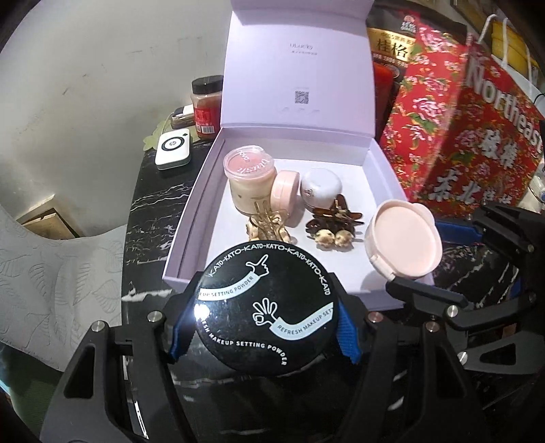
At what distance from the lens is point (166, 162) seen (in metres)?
0.292

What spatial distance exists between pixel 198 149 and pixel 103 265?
1.590 ft

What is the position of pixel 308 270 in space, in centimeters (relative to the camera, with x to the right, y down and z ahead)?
(2.0, 2.4, 9.6)

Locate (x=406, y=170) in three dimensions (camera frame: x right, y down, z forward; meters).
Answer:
(0.188, -0.064, 0.228)

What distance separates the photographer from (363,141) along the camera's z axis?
0.266m

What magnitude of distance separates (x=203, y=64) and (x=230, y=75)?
7.07 inches

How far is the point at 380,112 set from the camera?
30.9cm

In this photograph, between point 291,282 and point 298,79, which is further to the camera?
point 298,79

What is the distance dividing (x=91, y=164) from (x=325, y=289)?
634 mm

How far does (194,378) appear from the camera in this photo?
13.7cm

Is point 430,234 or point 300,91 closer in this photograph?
point 430,234

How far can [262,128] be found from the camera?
0.270m

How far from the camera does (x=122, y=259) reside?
0.507 meters

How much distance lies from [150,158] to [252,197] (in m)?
0.246

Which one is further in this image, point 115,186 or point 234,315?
point 115,186

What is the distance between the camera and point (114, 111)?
347mm

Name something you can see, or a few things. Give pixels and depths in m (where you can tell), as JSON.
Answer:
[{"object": "open lilac cardboard box", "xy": [191, 218], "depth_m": 0.192}, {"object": "brown beaded hair clip", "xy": [334, 222], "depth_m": 0.201}, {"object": "black marble table", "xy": [150, 204], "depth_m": 0.261}, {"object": "white rounded pot", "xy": [322, 187], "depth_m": 0.221}, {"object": "raised lid", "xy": [300, 61], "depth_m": 0.234}, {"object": "red floral paper bag", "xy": [470, 136]}]

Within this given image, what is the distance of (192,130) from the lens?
14.83 inches
